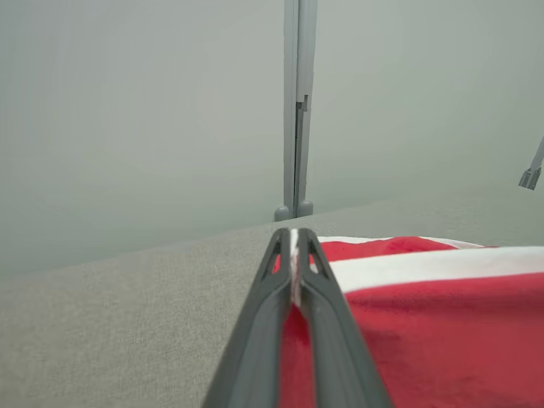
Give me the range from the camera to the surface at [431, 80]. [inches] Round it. It's 27 inches away.
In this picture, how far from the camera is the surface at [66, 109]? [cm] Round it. Maybe 48 centimeters.
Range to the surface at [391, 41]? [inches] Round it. 24 inches.
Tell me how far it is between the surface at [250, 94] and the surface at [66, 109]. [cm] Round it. About 32 centimeters, straight-line.
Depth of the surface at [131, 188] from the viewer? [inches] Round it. Maybe 22 inches.
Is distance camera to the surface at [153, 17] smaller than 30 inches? yes
